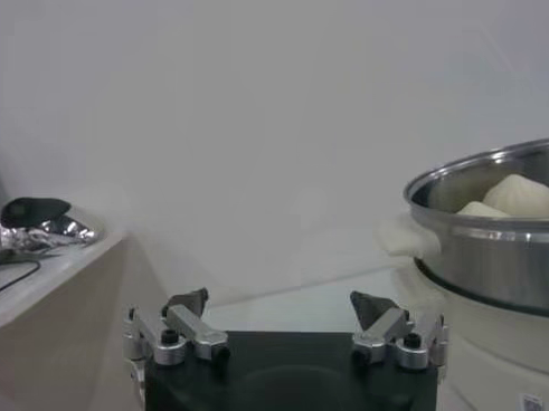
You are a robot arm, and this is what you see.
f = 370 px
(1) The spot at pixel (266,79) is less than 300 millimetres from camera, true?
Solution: No.
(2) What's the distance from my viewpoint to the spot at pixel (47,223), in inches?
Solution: It's about 25.5 inches away.
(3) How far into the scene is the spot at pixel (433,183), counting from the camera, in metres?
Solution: It's roughly 0.443 metres from the lens.
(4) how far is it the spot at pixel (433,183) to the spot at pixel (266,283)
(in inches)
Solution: They're about 16.0 inches apart.
